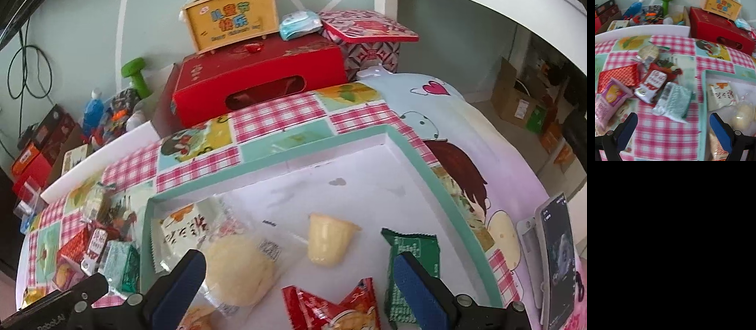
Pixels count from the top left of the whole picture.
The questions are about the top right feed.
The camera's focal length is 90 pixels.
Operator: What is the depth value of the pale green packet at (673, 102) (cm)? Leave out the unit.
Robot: 15.6
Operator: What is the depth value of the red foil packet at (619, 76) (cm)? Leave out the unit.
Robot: 18.4
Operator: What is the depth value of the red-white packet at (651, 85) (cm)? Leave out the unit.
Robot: 16.9
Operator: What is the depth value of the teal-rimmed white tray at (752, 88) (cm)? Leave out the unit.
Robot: 21.2
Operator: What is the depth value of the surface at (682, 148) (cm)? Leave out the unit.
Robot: 13.9
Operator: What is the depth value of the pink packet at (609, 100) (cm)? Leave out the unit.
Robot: 13.5
